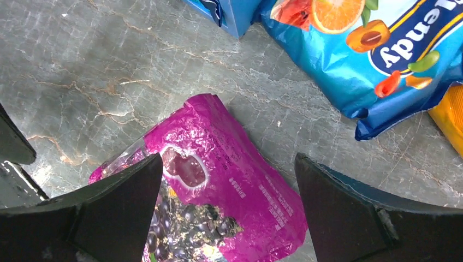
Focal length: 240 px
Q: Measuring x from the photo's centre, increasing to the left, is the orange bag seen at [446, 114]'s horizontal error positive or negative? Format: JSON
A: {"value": "negative"}
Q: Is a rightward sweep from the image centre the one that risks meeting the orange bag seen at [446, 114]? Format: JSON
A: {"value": "yes"}
